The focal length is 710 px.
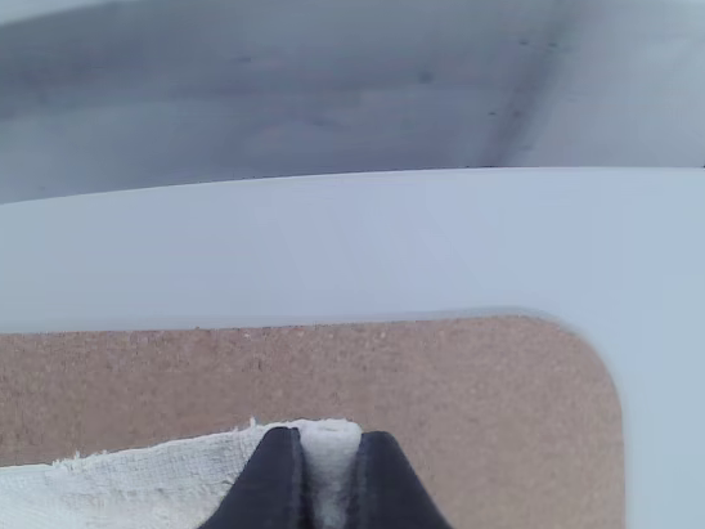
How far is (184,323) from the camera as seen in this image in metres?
0.248

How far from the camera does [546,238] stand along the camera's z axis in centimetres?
26.0

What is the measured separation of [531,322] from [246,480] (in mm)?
190

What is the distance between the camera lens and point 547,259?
0.258 metres

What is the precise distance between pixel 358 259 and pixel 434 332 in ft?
0.125

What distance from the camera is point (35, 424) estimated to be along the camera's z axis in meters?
0.231

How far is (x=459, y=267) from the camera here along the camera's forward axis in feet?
0.840

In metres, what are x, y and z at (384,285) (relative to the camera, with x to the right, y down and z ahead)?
(0.011, 0.007, 0.253)

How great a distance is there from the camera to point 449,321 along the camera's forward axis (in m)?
0.247

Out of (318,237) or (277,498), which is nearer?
(277,498)

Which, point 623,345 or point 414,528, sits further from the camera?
point 623,345

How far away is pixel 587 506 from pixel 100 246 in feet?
0.669

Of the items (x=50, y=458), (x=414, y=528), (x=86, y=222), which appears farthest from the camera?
(x=86, y=222)

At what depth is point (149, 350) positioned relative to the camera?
241 millimetres

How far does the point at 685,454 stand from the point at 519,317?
0.290 feet

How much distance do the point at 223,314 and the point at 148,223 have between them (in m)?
0.046

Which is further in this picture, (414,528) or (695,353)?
(695,353)

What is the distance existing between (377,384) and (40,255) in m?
0.138

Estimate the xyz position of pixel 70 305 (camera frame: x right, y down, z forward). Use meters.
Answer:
(-0.106, 0.015, 0.248)

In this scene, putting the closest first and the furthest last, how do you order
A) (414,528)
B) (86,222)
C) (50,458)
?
(414,528) < (50,458) < (86,222)

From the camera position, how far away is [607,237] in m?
0.262

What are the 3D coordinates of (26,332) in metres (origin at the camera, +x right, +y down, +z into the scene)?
(-0.123, 0.025, 0.242)

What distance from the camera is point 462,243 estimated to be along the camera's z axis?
0.849ft
